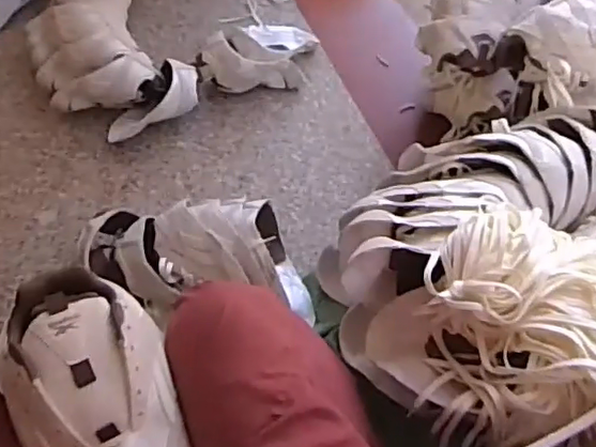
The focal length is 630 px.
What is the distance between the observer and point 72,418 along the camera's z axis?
0.474 meters

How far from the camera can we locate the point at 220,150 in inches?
47.77

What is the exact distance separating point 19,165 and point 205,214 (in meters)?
0.457

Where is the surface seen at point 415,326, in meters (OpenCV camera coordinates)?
(0.149, 0.131, 0.798)

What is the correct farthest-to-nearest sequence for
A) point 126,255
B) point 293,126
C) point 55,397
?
1. point 293,126
2. point 126,255
3. point 55,397

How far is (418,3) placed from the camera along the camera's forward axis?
1.473 metres

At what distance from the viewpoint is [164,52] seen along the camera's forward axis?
1320 mm

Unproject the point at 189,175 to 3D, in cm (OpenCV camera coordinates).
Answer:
(-20.2, -8.9, 116.7)

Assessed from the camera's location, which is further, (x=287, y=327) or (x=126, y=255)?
(x=126, y=255)

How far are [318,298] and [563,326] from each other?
0.438 metres

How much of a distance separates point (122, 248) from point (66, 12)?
553 mm

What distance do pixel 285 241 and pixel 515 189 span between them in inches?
16.61

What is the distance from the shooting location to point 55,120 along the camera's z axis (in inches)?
48.59

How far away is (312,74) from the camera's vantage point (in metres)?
1.303

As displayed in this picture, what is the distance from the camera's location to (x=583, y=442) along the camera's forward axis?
707mm

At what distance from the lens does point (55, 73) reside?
1.193 m

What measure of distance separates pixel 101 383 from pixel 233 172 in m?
0.732

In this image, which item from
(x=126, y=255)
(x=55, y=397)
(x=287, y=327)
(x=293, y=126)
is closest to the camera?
(x=55, y=397)

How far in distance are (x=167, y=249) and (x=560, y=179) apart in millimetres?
551

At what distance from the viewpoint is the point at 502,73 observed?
1.013 m

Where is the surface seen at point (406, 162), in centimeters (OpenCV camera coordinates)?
(15.7, -9.0, 91.6)

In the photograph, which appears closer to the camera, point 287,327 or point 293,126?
point 287,327

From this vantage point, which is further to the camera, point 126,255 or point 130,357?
point 126,255
